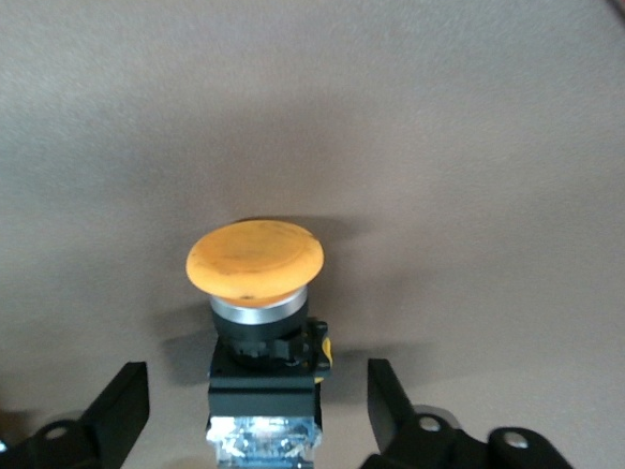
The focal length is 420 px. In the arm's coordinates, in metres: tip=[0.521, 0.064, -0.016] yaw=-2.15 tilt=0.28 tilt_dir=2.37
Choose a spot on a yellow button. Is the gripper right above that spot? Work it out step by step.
Yellow button: pixel (252, 262)
Where the gripper would land: (259, 373)
Offset right in the picture ≈ 0.004 m
Offset up in the picture ≈ 0.063 m
Picture right, in the arm's axes = (cos(yaw), sin(yaw)) = (cos(-2.15), sin(-2.15)) = (-0.547, -0.837)
Picture up, in the arm's axes = (-sin(yaw), cos(yaw)) = (0.837, -0.547)
Move = offset right * picture right + offset up * picture up = 0.004 * (-0.547, -0.837) + 0.063 * (0.837, -0.547) = (0.051, -0.038) m
Goal = tip + move = (0.521, 0.064) + (0.051, -0.038) = (0.572, 0.026) m
Length of the move = sqrt(0.051^2 + (-0.038)^2) = 0.064 m
Lined up (within 0.02 m)? 0.064 >= 0.02, so no
